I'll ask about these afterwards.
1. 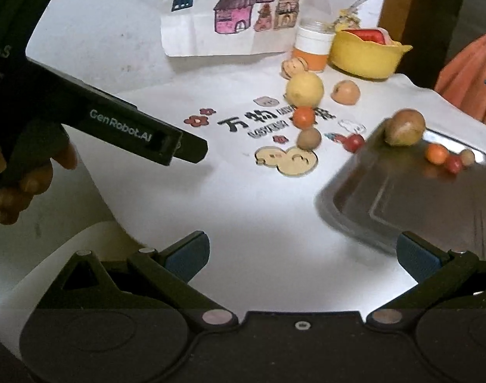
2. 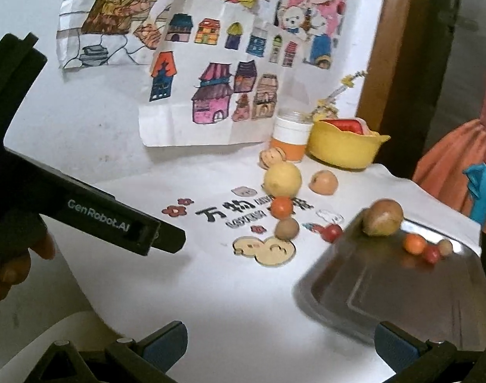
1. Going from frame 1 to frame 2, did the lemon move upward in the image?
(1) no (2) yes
1
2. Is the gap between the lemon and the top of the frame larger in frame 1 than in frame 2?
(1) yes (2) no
2
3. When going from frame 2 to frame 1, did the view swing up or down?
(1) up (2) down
2
